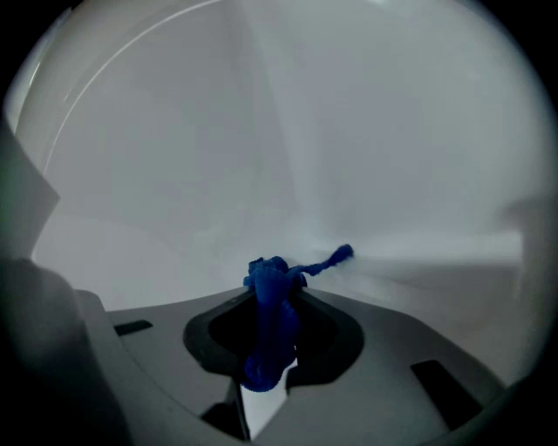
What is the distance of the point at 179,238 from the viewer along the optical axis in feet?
0.492

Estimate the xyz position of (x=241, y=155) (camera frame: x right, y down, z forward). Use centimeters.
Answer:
(-4.7, -7.9, 14.6)

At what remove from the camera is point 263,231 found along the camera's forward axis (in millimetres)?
147

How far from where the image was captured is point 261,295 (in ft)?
0.274

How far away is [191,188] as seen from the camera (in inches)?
5.88

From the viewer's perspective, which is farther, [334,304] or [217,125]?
[217,125]

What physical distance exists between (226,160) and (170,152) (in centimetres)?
9.4

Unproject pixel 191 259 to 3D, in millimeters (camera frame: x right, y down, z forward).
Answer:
(-115, 50, 148)

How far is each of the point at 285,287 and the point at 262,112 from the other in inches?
7.58

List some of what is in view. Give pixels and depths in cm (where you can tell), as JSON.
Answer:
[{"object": "water dispenser cabinet", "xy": [261, 157]}, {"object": "blue cloth", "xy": [270, 327], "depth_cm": 7.9}]

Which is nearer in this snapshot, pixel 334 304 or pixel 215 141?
pixel 334 304

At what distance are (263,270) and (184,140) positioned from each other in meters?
0.197

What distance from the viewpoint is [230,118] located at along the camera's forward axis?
14.0 cm

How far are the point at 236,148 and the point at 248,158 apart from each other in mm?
21

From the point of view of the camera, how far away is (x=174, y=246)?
0.149m

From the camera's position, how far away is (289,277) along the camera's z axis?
0.099 metres

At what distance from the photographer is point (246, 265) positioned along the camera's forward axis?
5.73 inches
